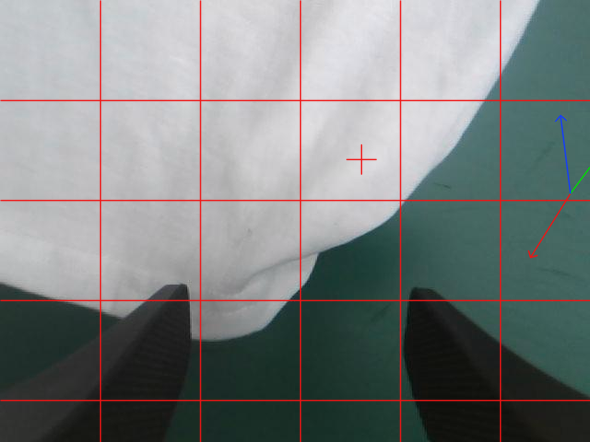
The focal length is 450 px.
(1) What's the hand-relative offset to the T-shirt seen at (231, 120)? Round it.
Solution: Left: 2 centimeters / up: 4 centimeters / forward: 5 centimeters.
